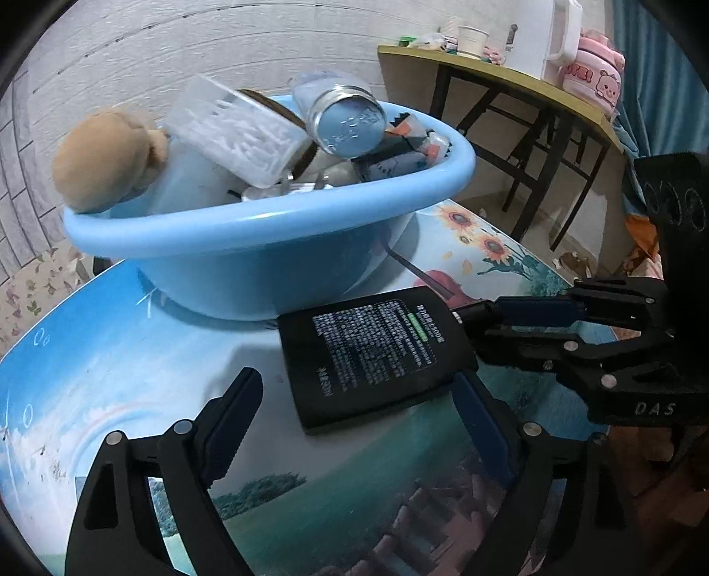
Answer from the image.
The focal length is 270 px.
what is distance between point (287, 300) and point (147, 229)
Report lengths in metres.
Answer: 0.073 m
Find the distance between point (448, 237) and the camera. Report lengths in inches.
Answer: 8.8 in
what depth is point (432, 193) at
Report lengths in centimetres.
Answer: 7.7 cm
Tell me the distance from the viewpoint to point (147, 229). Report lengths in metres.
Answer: 0.053 m
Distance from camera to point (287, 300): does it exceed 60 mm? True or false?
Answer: true
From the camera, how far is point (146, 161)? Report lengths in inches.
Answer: 3.1 in
